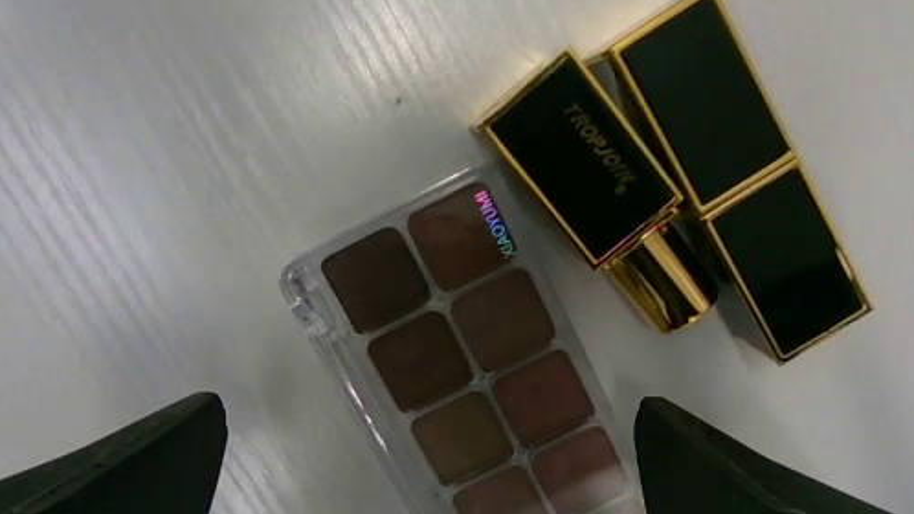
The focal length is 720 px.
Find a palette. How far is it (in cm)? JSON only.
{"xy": [428, 309], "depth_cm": 16.2}
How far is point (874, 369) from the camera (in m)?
0.173
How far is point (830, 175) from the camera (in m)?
0.160
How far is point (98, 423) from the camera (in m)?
0.166
